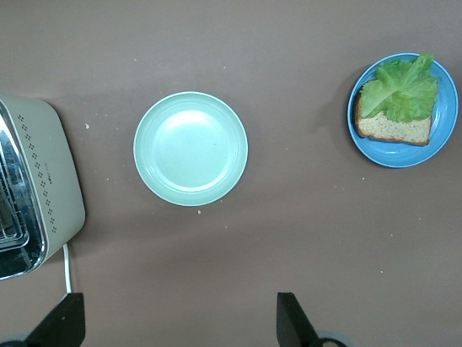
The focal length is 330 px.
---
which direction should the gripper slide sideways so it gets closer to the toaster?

Left

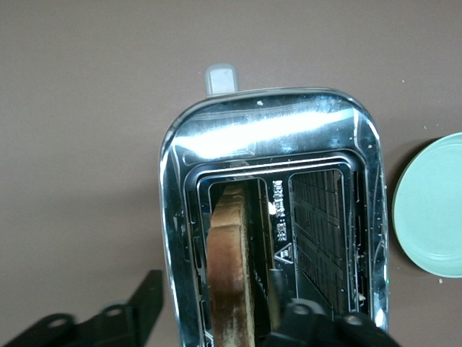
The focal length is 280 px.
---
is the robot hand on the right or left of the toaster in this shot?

Left

